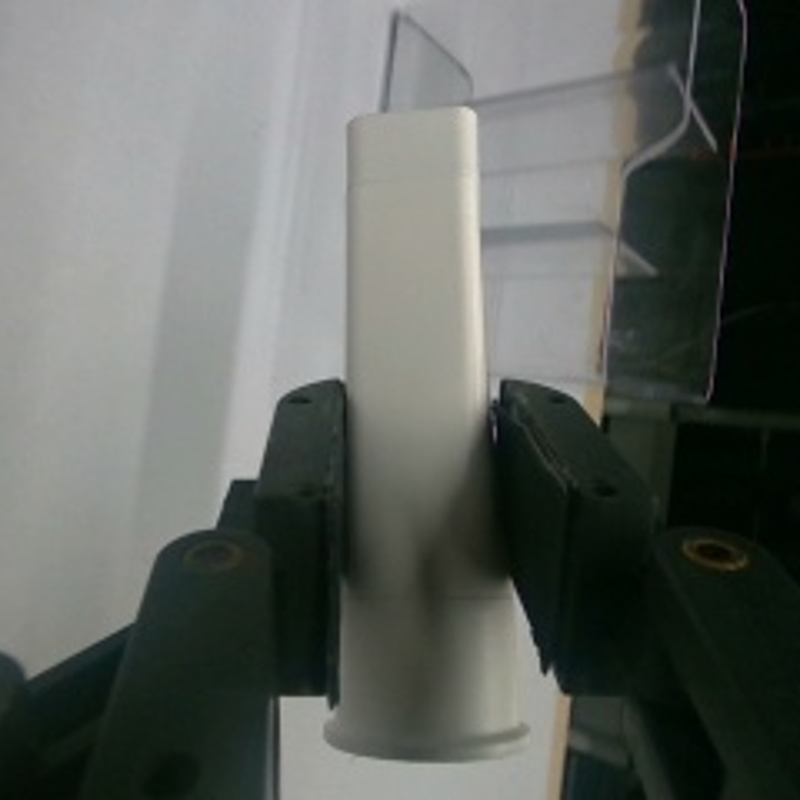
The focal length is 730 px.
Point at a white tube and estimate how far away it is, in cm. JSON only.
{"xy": [428, 705], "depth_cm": 8.3}
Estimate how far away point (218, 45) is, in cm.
18.8
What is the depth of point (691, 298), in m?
0.233
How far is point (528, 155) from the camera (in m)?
0.210
